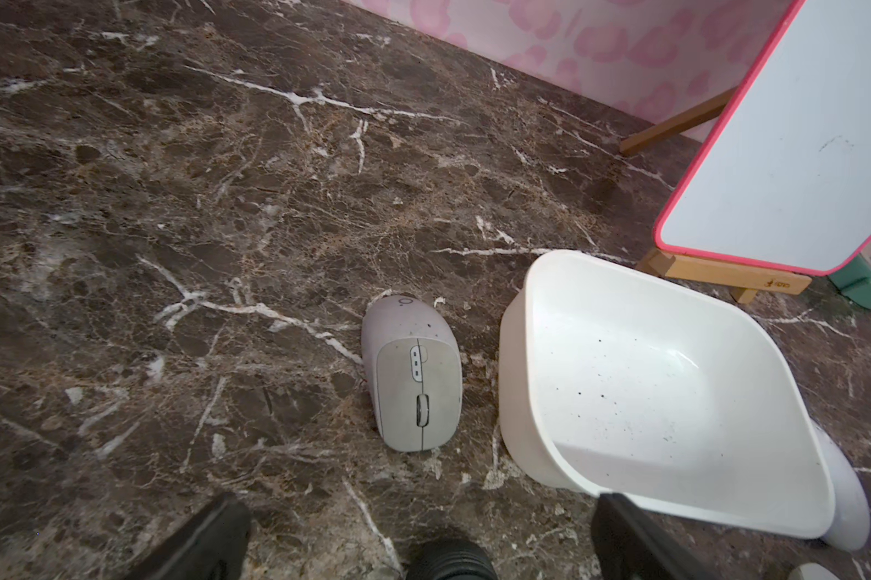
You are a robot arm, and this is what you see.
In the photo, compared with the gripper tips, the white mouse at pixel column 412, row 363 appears higher.
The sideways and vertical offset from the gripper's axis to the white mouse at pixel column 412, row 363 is 0.5 centimetres to the left and 5.2 centimetres down.
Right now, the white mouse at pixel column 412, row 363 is 14.2 centimetres from the gripper tips.
